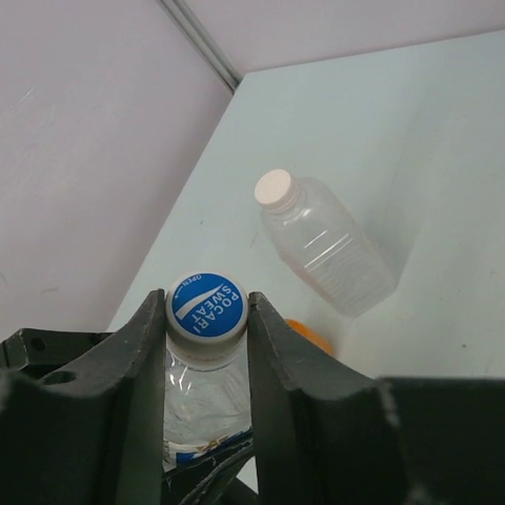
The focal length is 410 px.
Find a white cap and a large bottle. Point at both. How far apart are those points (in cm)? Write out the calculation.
White cap: at (277, 189), depth ≈ 36.9 cm
Large bottle: at (317, 237), depth ≈ 39.0 cm
Gap in the image plane ≈ 5.8 cm
Depth gap = 39.0 - 36.9 = 2.1 cm
Straight-line distance = √(gap in the image plane² + depth gap²) = √(5.8² + 2.1²) = 6.2 cm
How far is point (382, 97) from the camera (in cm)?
64.4
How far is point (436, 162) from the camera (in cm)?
53.8
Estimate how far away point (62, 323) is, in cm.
80.0
